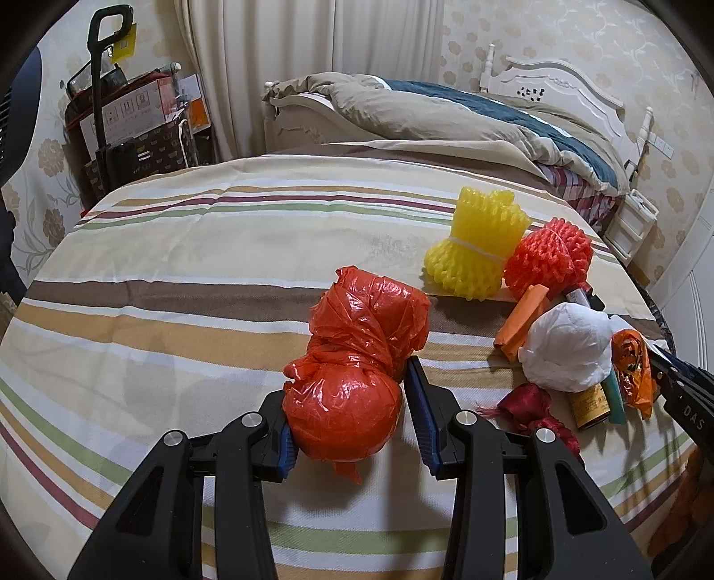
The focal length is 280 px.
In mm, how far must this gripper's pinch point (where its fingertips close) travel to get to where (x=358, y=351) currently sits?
40

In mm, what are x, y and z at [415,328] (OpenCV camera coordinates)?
(22, 11, 103)

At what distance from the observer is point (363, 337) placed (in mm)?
95

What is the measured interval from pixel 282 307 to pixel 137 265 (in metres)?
0.152

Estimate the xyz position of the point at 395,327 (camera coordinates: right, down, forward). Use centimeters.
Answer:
(1.3, 1.0, 10.0)

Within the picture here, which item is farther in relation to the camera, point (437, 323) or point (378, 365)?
point (437, 323)

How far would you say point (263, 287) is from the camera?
17.2 cm

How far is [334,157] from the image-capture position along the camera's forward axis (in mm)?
318

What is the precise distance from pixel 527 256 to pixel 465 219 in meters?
0.050

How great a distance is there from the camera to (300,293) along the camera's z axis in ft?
0.557

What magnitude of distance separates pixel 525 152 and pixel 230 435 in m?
0.633

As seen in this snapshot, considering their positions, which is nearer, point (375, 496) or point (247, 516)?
point (247, 516)

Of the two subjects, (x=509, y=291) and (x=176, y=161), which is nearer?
(x=509, y=291)

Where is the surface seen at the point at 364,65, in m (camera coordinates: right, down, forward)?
(0.043, -1.756, 1.490)

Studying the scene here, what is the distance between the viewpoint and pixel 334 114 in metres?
0.639

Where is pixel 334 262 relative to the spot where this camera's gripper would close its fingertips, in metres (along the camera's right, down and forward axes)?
(-0.017, -0.061, 0.060)

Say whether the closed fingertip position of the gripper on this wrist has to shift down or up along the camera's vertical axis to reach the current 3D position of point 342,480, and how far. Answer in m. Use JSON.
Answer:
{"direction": "down", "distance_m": 0.044}

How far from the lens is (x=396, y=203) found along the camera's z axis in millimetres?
250

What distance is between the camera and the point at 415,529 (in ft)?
0.280

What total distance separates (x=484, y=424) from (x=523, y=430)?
69 millimetres

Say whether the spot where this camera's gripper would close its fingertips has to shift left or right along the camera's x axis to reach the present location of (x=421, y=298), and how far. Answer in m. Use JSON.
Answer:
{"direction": "right", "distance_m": 0.025}

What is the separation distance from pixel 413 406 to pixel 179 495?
0.082m

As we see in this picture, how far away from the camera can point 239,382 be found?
0.128 metres

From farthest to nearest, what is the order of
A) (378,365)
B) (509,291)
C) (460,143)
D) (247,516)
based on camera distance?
(460,143), (509,291), (378,365), (247,516)

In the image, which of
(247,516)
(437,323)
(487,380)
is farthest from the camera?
(437,323)

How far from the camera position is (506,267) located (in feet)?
0.539

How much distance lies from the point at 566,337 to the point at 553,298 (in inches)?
2.37
